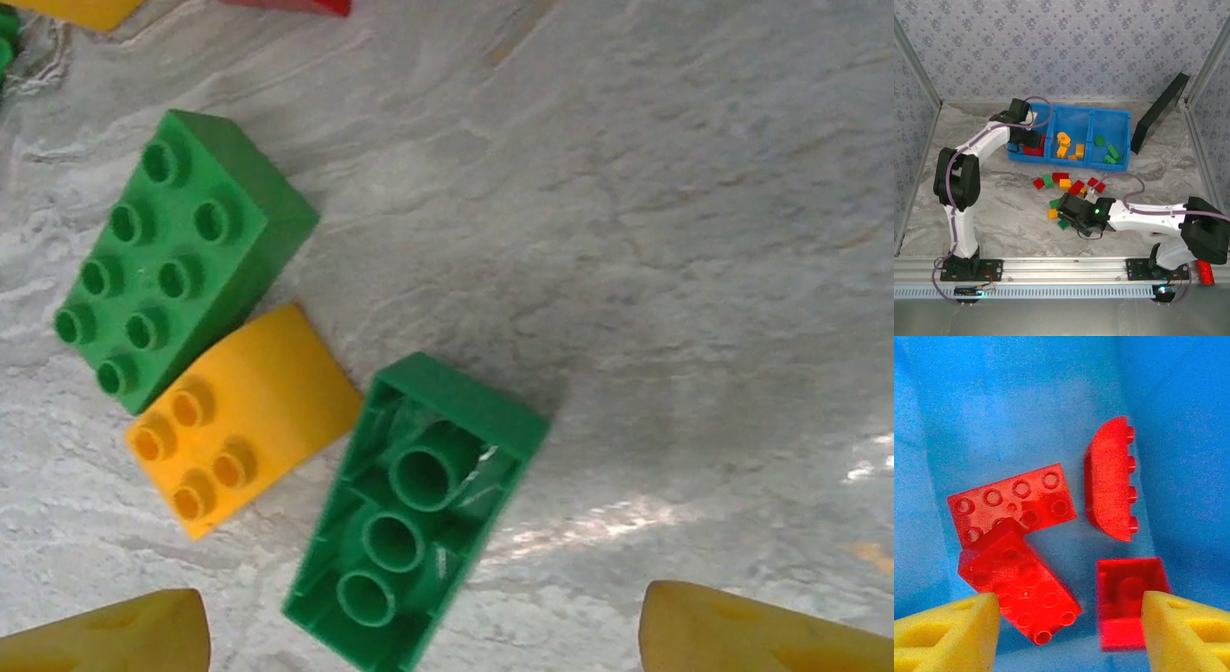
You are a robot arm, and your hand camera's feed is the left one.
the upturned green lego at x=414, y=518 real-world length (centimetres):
6.6
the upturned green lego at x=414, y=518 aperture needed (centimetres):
3.2
